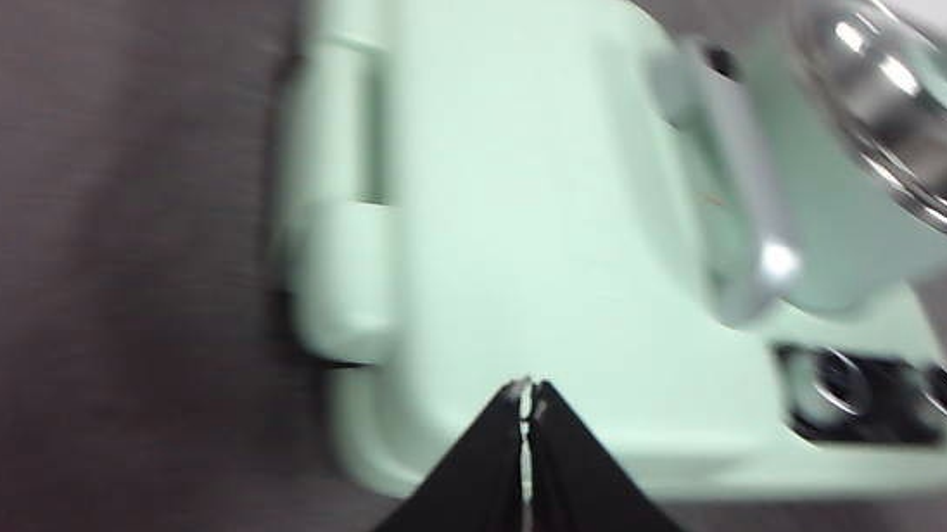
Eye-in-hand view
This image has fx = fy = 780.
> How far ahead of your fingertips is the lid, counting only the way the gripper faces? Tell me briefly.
11.0 inches or so.
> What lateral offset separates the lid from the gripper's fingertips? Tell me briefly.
Estimate: 7.1 inches to the right.
